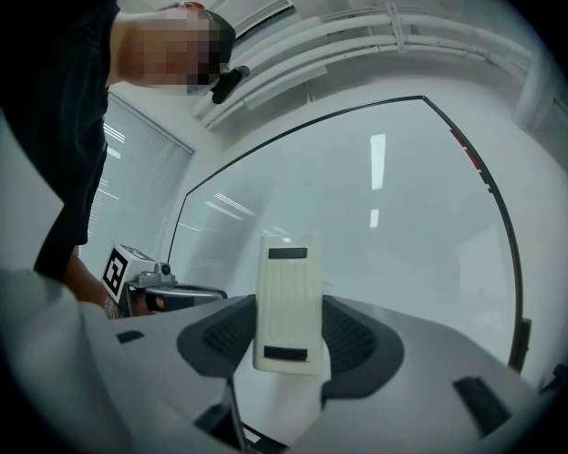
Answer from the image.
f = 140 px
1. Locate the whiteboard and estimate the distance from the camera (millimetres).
(377, 207), 214 millimeters
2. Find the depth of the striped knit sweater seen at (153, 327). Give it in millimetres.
No striped knit sweater in view, so I can't say.
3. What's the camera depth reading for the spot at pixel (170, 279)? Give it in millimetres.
Close to 182 millimeters.
